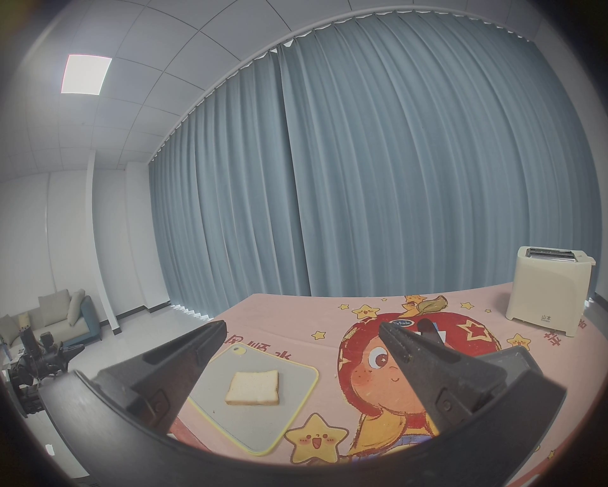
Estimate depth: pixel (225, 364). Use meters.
0.303 m.
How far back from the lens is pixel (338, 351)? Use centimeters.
32.2 cm.
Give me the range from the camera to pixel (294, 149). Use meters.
1.041 m.
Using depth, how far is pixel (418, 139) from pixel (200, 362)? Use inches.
47.0 in.
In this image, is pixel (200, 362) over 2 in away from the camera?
Yes.
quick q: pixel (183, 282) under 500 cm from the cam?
Yes.
